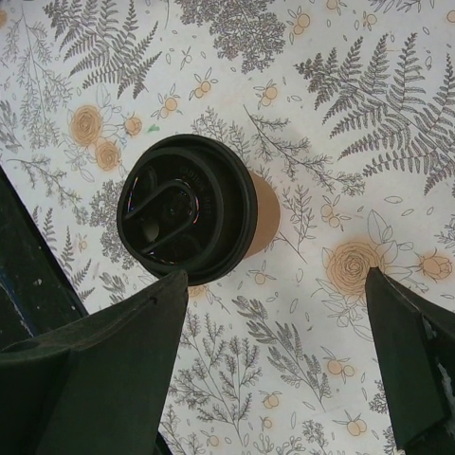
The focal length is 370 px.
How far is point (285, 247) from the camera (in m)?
0.29
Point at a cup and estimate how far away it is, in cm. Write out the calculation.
Pixel: (196, 213)
Endpoints: (137, 162), (242, 258)
Apparent size = sqrt((242 - 137)**2 + (258 - 162)**2) = 142 px
Actual size ~ 8.1 cm
Depth = focal length * actual size / apparent size = 370 * 8.1 / 142 = 21.1 cm
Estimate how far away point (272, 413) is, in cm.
30.1
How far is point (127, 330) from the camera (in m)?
0.09
